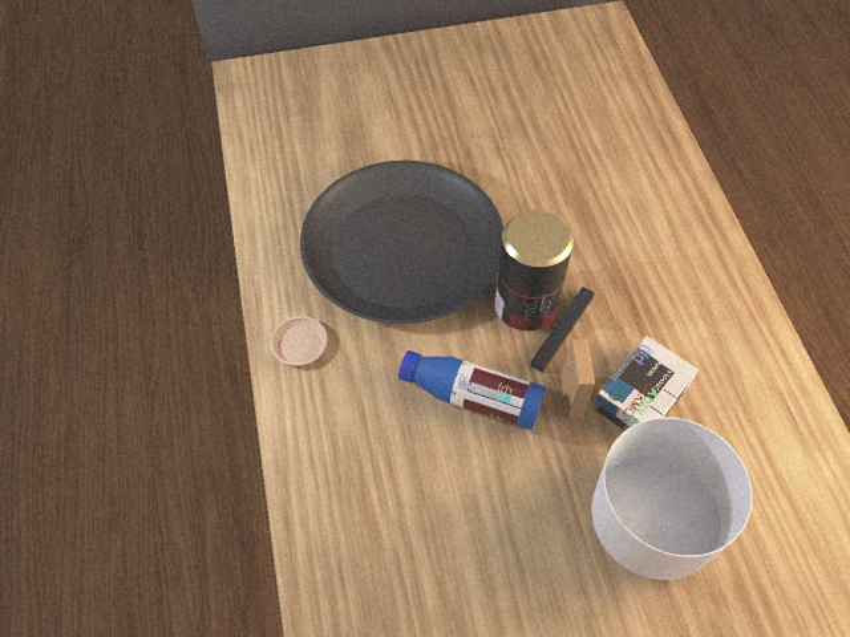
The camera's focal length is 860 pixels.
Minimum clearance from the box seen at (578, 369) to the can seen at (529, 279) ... 6 cm
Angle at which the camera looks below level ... 58 degrees
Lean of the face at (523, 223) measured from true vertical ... 90 degrees
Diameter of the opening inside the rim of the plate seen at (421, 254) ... 21 cm
